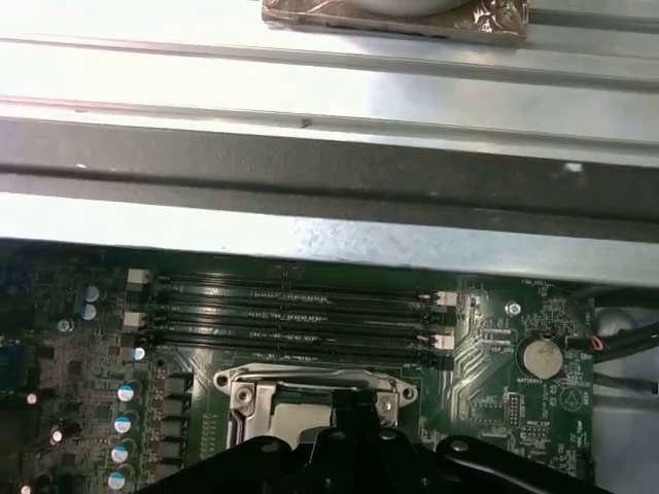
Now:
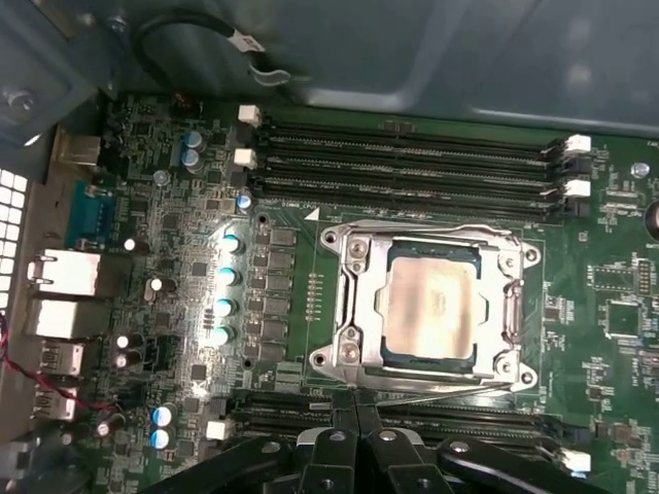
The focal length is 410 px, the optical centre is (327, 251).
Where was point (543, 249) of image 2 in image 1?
[420, 386]
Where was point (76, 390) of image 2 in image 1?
out of view
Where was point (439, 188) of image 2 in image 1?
[323, 332]
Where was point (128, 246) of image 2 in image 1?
[31, 400]
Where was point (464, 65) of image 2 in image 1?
hidden
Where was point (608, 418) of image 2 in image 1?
out of view
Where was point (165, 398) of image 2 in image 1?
out of view
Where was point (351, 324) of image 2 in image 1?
hidden
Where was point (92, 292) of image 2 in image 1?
out of view
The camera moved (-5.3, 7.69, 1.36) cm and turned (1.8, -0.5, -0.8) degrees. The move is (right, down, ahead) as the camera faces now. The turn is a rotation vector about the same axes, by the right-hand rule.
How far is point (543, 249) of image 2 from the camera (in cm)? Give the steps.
In image 1: (420, 386)
Lens distortion: small
Without the rotation = (420, 386) rotated by (-1.8, 0.5, 0.8) degrees = (423, 402)
Shift in y = 402 - 249 = 153 px
Pixels from centre = 402 - 251 = 151 px
Depth = (focal length * move down - pixels from centre * move ahead) / shift = (410 * 7.69 - 151 * 1.36) / 153 = (3152.9 - 205.36) / 153 = 2947.54 / 153 = 19.3 cm
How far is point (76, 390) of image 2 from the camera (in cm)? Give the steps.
In image 1: out of view, so can't triangulate
Estimated depth: about 16.7 cm
